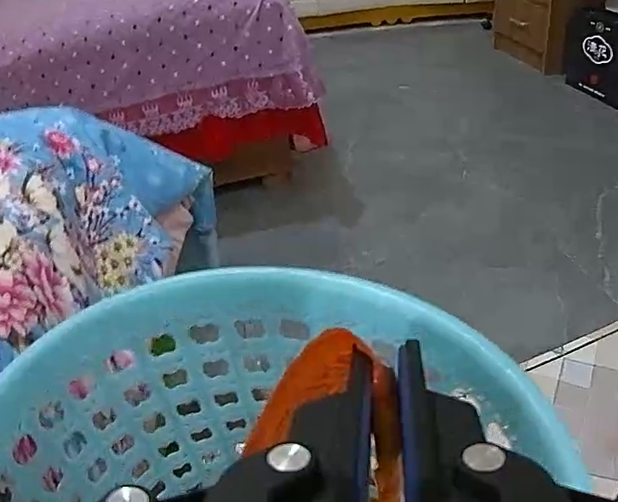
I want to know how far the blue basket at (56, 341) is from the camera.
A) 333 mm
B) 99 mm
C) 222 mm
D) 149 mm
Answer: C)
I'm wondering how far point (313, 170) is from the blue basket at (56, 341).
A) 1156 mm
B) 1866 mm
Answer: A)
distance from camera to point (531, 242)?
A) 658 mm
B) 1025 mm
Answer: B)
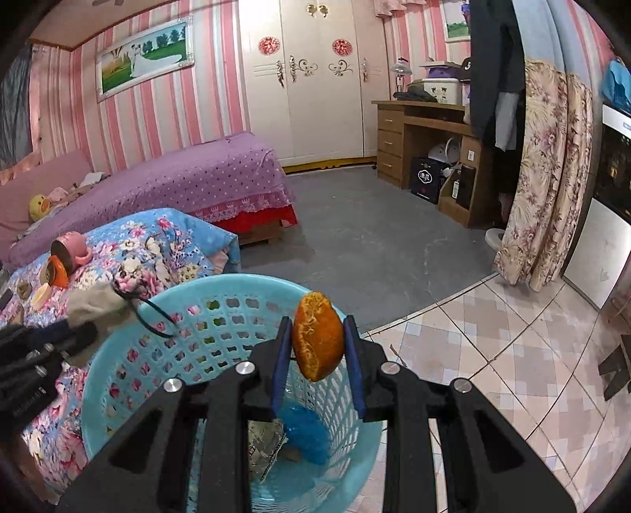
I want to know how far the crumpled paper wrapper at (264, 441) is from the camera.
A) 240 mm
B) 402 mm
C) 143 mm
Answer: A)
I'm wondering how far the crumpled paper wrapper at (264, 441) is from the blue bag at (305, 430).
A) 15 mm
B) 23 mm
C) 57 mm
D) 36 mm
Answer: C)
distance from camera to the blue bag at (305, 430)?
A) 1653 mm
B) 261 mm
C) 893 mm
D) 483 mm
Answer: B)
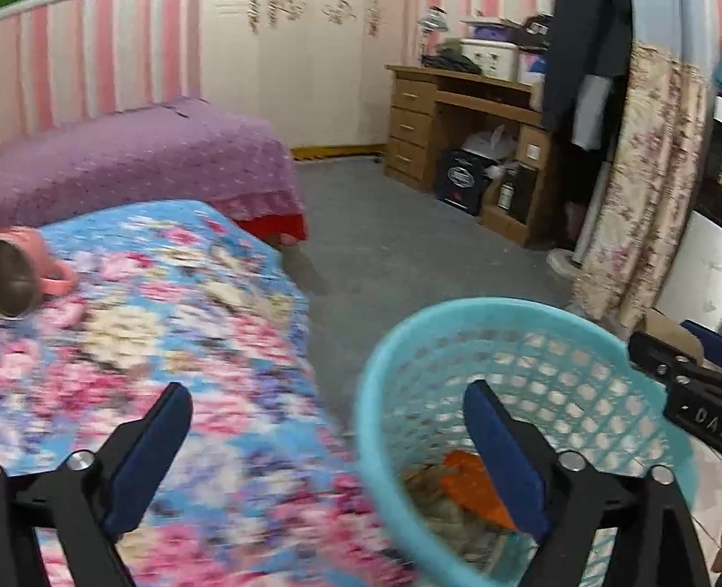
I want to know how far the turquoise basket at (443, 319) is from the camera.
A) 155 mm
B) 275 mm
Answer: B)
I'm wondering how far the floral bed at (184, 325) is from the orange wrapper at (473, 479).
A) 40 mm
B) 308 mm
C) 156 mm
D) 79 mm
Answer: B)
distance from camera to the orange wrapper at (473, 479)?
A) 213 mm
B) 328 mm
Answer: B)
